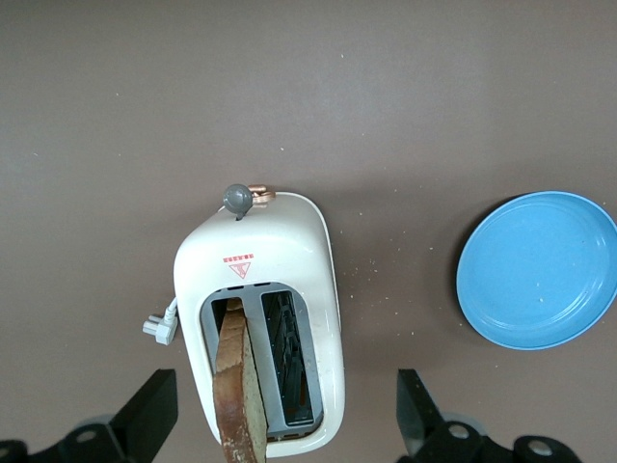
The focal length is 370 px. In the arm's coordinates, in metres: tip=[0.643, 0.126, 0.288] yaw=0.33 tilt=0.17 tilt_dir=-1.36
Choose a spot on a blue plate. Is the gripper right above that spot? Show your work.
Blue plate: at (539, 271)
Spot straight below the gripper: (301, 271)
Gap right in the image ≈ 0.287 m
Gap up in the image ≈ -0.063 m
Image right, in the arm's axes = (cos(yaw), sin(yaw)) = (cos(0.33), sin(0.33)) = (0.946, 0.324)
Image up, in the arm's axes = (-sin(yaw), cos(yaw)) = (-0.324, 0.946)
Move = gap right · image right + gap up · image up = 0.287 · (0.946, 0.324) + (-0.063) · (-0.324, 0.946) = (0.292, 0.033) m
Goal = tip + move = (0.643, 0.126) + (0.292, 0.033) = (0.935, 0.159) m
Distance to move = √(0.292² + 0.033²) = 0.294 m
Lined up (within 0.02 m)? 0.294 ≥ 0.02, so no
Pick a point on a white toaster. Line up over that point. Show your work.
White toaster: at (261, 260)
Spot straight below the gripper: (301, 271)
Gap right in the image ≈ -0.031 m
Gap up in the image ≈ 0.009 m
Image right, in the arm's axes = (cos(yaw), sin(yaw)) = (cos(0.33), sin(0.33)) = (0.946, 0.324)
Image up, in the arm's axes = (-sin(yaw), cos(yaw)) = (-0.324, 0.946)
Move = gap right · image right + gap up · image up = -0.031 · (0.946, 0.324) + 0.009 · (-0.324, 0.946) = (-0.032, -0.002) m
Goal = tip + move = (0.643, 0.126) + (-0.032, -0.002) = (0.611, 0.124) m
Distance to move = √((-0.032)² + (-0.002)²) = 0.032 m
Lined up before the move (within 0.02 m)? 0.032 ≥ 0.02, so no
